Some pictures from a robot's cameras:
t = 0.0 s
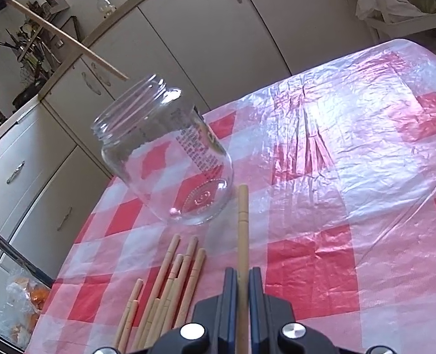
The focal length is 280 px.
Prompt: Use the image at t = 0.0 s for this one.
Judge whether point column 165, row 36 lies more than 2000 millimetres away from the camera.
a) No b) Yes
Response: a

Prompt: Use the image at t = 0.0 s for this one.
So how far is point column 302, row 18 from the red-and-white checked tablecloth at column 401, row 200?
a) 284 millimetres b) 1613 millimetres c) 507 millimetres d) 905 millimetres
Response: d

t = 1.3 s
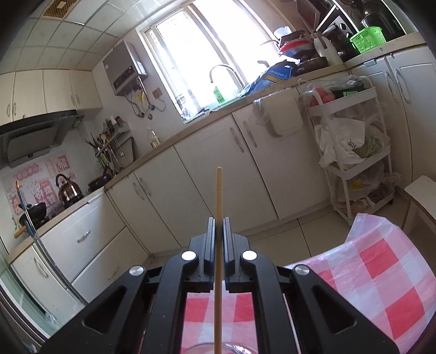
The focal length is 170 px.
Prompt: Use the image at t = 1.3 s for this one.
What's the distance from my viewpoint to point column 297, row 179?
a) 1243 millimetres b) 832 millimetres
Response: b

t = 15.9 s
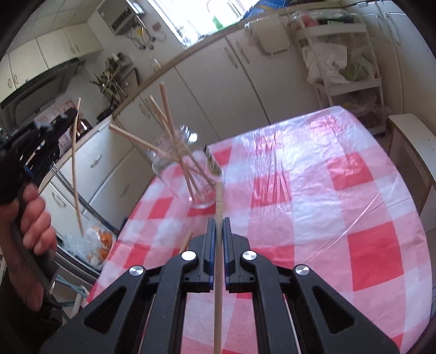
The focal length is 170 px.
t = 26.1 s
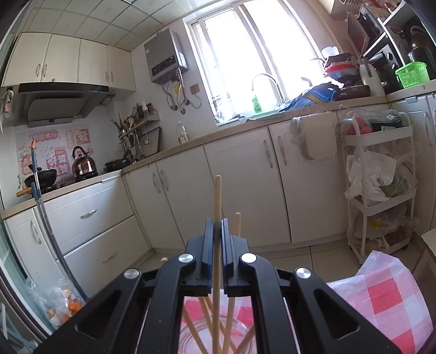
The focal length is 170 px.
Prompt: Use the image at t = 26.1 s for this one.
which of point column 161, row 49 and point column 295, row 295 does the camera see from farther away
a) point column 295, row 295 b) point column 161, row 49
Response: b

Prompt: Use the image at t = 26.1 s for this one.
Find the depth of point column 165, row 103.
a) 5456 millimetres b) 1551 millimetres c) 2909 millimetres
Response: b

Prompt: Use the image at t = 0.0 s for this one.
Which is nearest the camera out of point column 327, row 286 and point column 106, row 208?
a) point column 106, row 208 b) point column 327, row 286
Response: b

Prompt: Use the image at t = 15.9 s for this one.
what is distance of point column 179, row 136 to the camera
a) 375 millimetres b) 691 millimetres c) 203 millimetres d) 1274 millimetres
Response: c

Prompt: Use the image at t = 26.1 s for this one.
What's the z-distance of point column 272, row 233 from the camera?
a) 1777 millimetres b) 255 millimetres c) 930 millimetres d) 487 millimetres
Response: c

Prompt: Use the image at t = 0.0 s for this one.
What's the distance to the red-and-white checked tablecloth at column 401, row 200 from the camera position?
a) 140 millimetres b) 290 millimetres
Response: a

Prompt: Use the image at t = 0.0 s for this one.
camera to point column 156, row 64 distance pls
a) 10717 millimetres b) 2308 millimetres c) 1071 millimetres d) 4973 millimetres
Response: c

